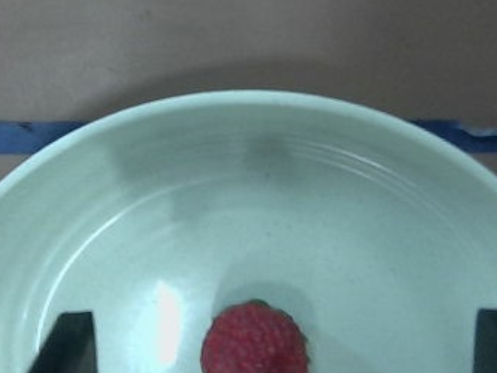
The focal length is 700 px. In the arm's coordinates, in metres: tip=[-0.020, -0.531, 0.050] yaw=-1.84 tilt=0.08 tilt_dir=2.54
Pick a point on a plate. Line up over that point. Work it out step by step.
Plate: pixel (181, 209)
Spot straight below the gripper: (281, 252)
Offset right in the image ~ -0.028 m
Offset up in the image ~ 0.014 m
Image right, in the arm's axes = (cos(yaw), sin(yaw)) = (cos(-1.84), sin(-1.84)) = (-0.266, -0.964)
Image up, in the arm's axes = (-sin(yaw), cos(yaw)) = (0.964, -0.266)
Move = offset right * image right + offset up * image up = -0.028 * (-0.266, -0.964) + 0.014 * (0.964, -0.266) = (0.021, 0.023) m
Goal = tip + move = (-0.020, -0.531) + (0.021, 0.023) = (0.001, -0.508) m
Distance to move = sqrt(0.021**2 + 0.023**2) = 0.031 m
Lined up already (within 0.02 m)? 0.031 >= 0.02, so no
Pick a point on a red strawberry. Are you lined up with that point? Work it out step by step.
Red strawberry: pixel (254, 360)
Spot straight below the gripper: (281, 252)
Offset right in the image ~ -0.007 m
Offset up in the image ~ -0.027 m
Image right, in the arm's axes = (cos(yaw), sin(yaw)) = (cos(-1.84), sin(-1.84)) = (-0.266, -0.964)
Image up, in the arm's axes = (-sin(yaw), cos(yaw)) = (0.964, -0.266)
Move = offset right * image right + offset up * image up = -0.007 * (-0.266, -0.964) + (-0.027) * (0.964, -0.266) = (-0.024, 0.014) m
Goal = tip + move = (-0.020, -0.531) + (-0.024, 0.014) = (-0.044, -0.517) m
Distance to move = sqrt((-0.024)**2 + 0.014**2) = 0.028 m
Lined up (within 0.02 m)? 0.028 >= 0.02, so no
